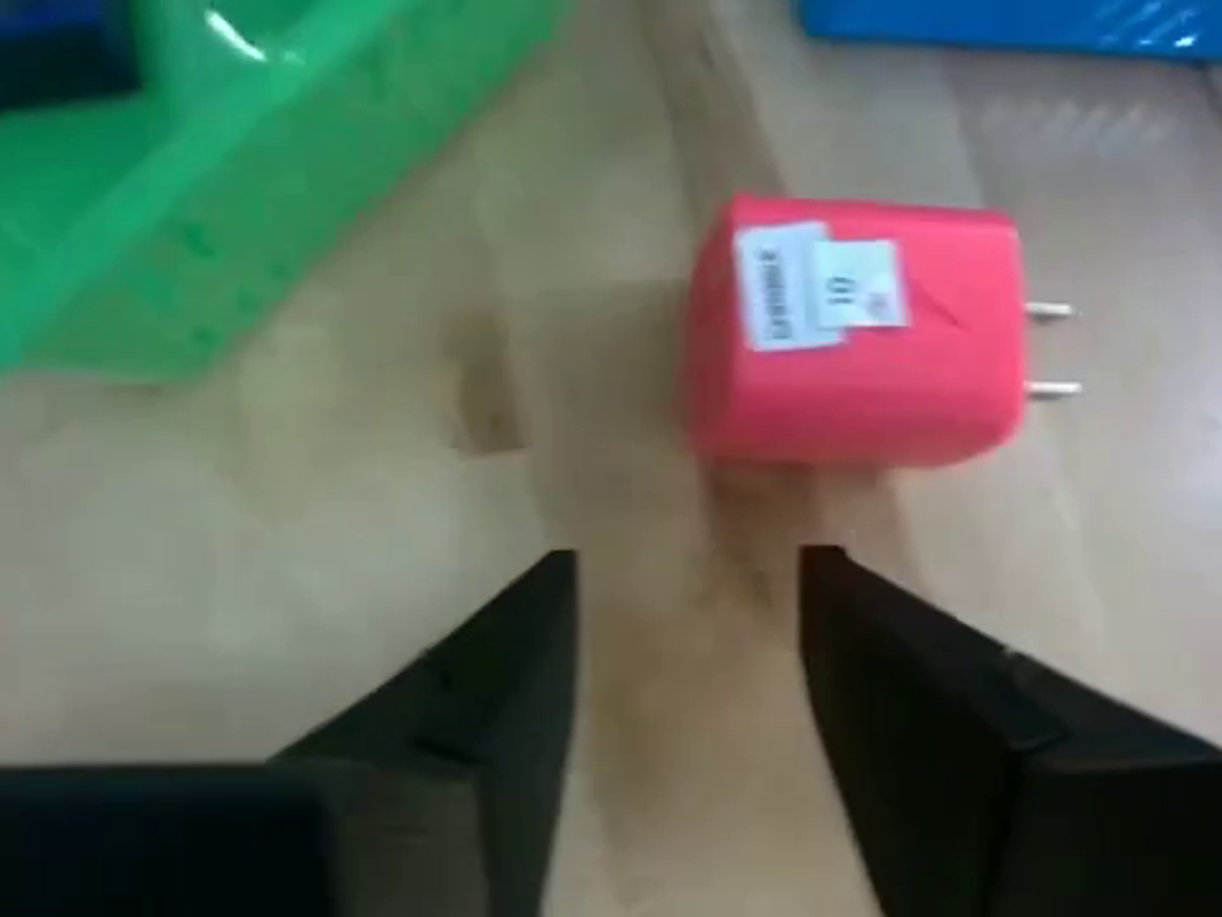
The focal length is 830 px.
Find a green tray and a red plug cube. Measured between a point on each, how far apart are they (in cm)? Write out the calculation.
Green tray: at (80, 238), depth ≈ 7.5 cm
Red plug cube: at (861, 296), depth ≈ 10.8 cm
Difference across the image ≈ 8.1 cm
Depth difference = 10.8 - 7.5 = 3.3 cm
Total distance = √(difference across the image² + depth difference²) = √(8.1² + 3.3²) = 8.7 cm
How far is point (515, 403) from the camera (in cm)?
13.3
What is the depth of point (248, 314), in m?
0.12
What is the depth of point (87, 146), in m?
0.13
